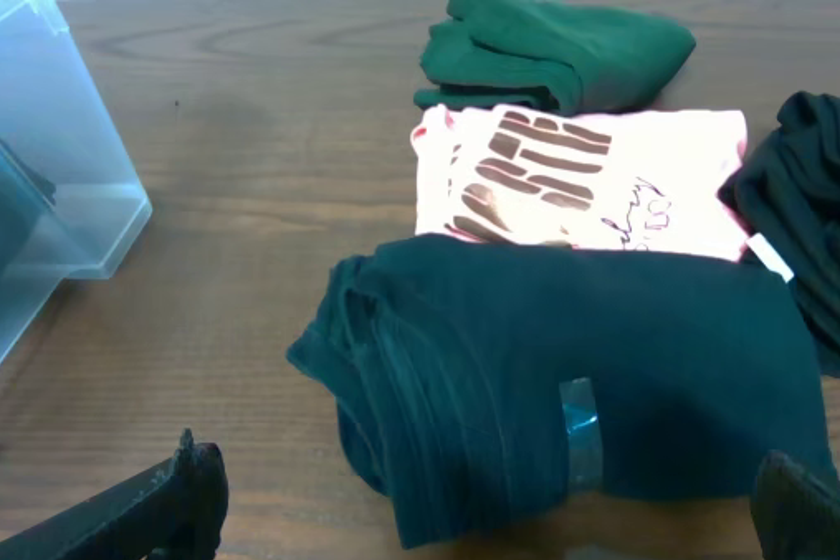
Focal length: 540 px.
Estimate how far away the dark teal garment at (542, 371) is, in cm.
21.3
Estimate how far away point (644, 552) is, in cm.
19.9
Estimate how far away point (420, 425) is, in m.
0.20
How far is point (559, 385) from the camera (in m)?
0.20
